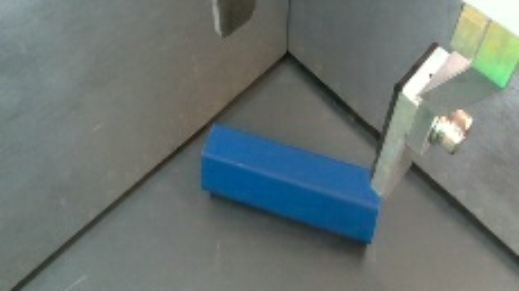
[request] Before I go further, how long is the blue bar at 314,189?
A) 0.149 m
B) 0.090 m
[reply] A
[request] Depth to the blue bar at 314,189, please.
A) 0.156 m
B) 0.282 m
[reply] B
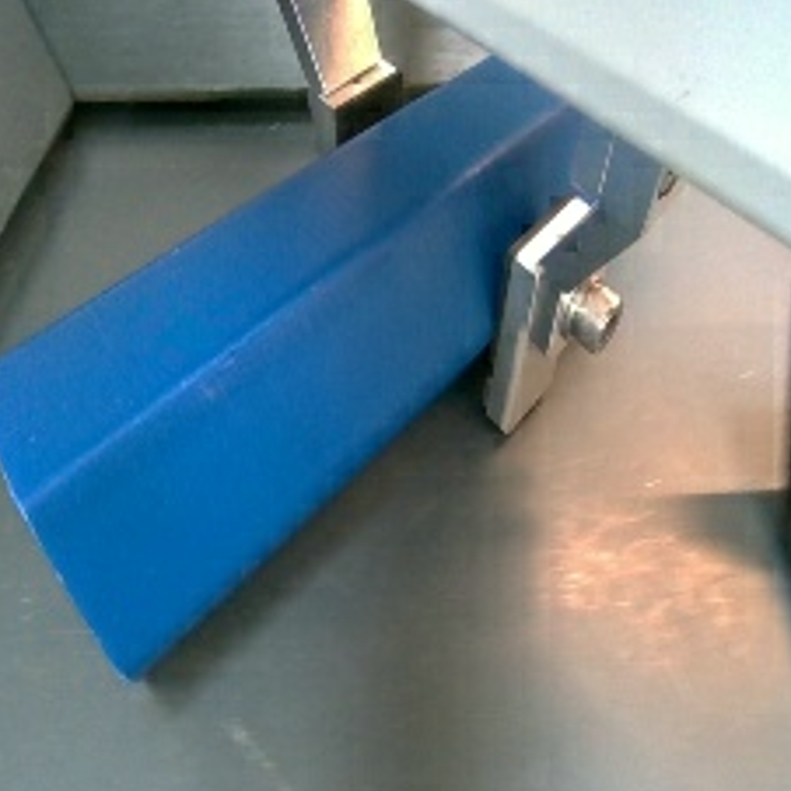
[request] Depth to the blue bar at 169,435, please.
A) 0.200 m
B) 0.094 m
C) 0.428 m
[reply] B
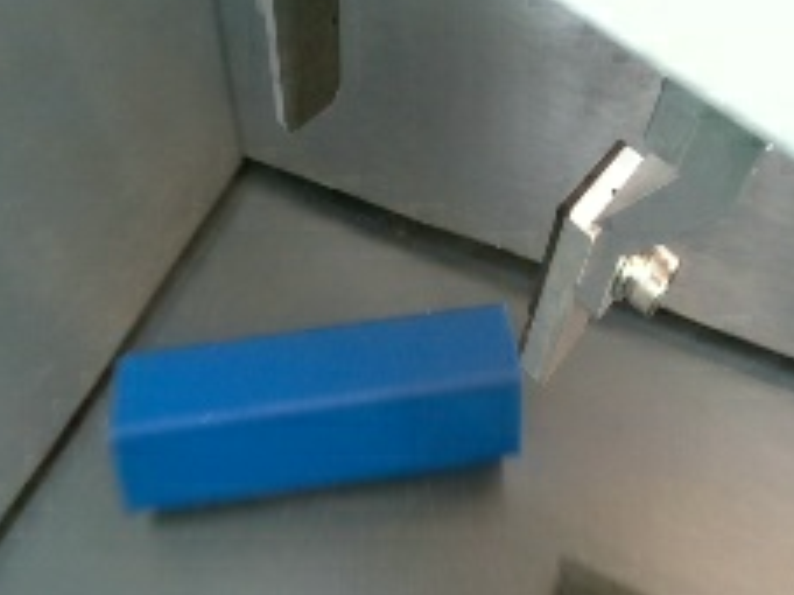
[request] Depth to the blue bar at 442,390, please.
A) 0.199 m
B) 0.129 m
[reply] A
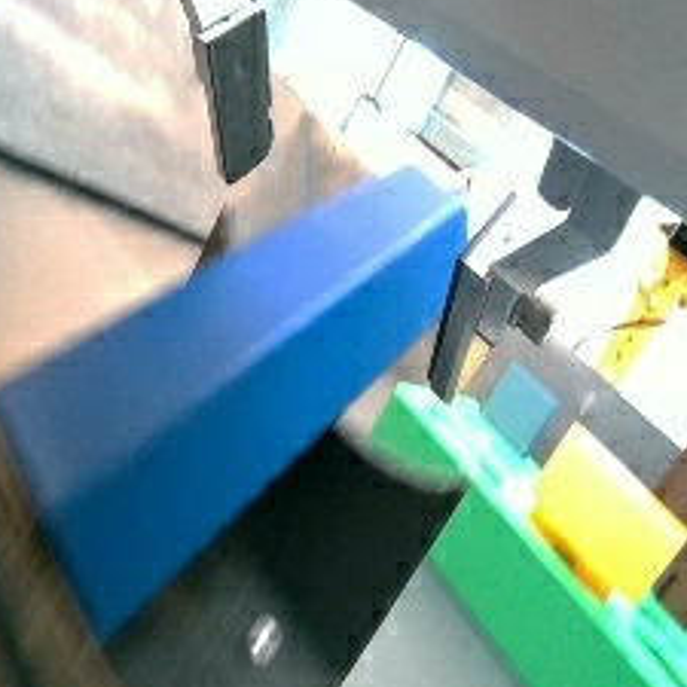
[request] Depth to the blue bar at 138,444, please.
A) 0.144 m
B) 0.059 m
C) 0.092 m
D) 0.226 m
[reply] C
